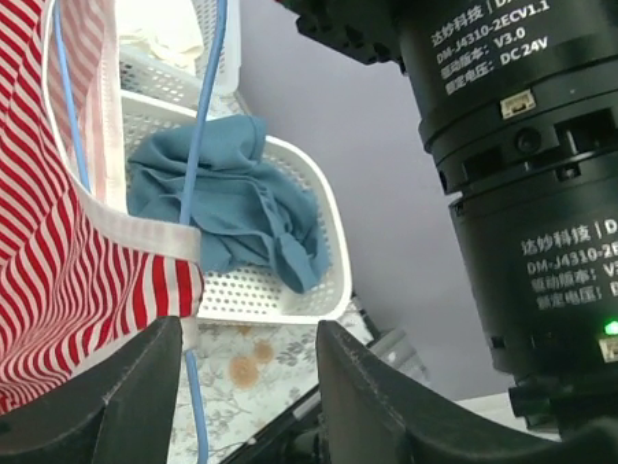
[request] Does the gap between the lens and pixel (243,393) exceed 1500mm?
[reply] no
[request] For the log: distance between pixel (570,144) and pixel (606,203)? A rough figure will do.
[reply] 15mm
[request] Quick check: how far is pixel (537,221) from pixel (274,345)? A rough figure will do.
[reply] 546mm
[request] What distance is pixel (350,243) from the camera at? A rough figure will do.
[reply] 814mm
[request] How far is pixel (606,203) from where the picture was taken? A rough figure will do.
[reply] 123mm
